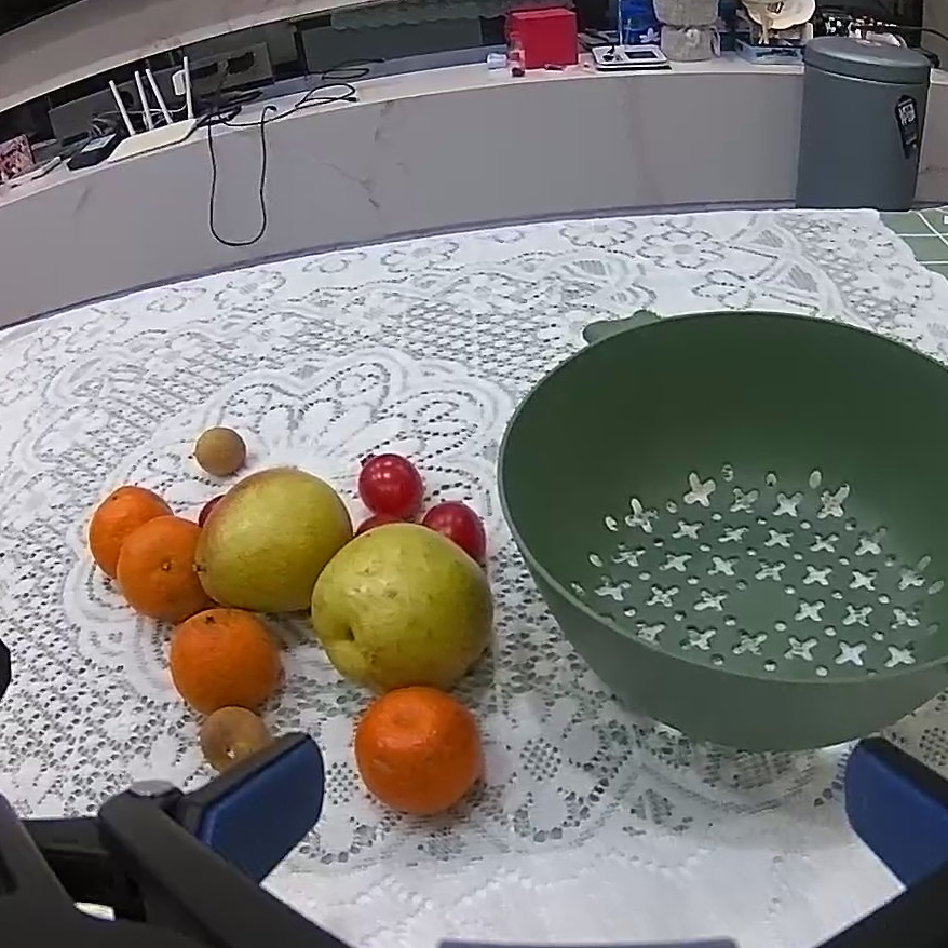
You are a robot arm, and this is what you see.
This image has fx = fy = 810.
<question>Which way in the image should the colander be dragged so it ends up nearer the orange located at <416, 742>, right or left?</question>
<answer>left</answer>
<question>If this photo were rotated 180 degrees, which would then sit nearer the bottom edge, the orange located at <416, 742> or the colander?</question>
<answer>the colander</answer>
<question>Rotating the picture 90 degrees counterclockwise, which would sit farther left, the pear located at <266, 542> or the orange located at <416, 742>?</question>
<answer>the pear</answer>
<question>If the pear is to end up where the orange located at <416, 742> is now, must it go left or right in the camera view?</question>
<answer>right</answer>
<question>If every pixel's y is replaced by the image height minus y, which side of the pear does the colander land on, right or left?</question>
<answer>right</answer>
